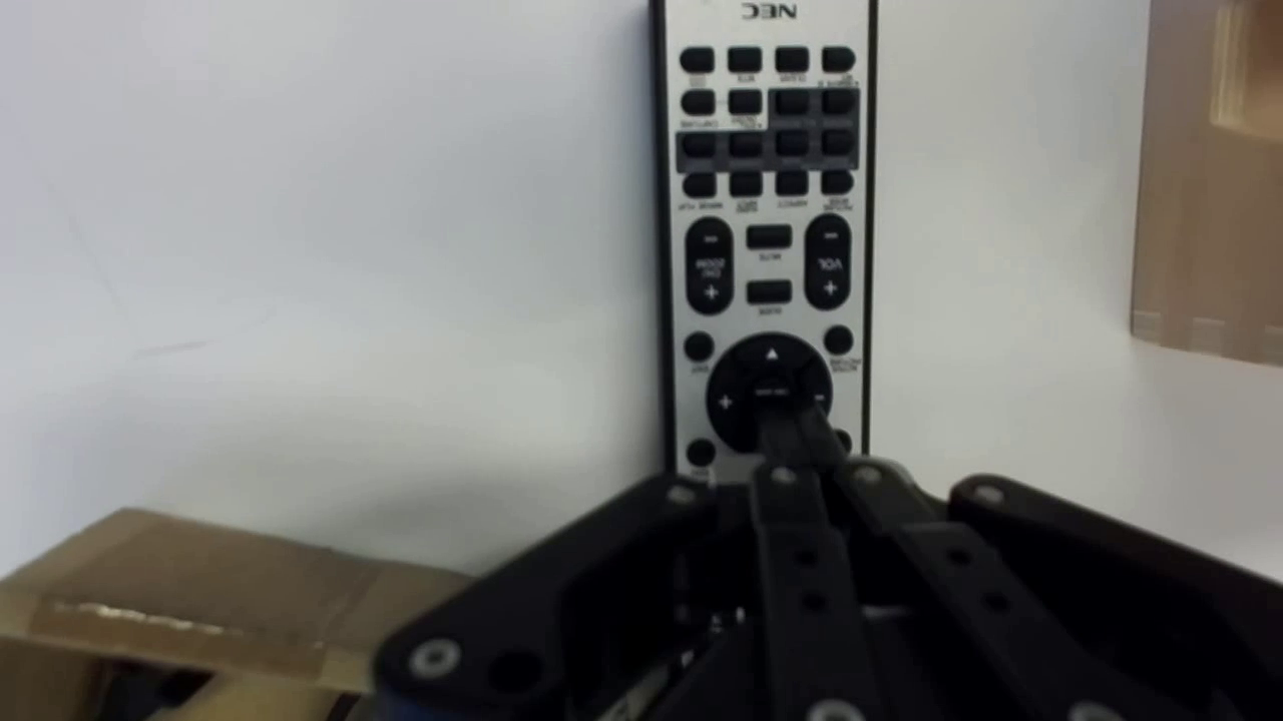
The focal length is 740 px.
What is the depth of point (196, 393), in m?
0.17
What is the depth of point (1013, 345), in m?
0.20
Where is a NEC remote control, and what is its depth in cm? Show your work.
Position in the image: (764, 63)
Endpoints: (660, 241), (871, 241)
Apparent size = 871 - 660 = 211 px
Physical size ~ 5.0 cm
Distance = focal length * physical size / apparent size = 740 * 5.0 / 211 = 17.5 cm
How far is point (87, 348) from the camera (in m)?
0.17
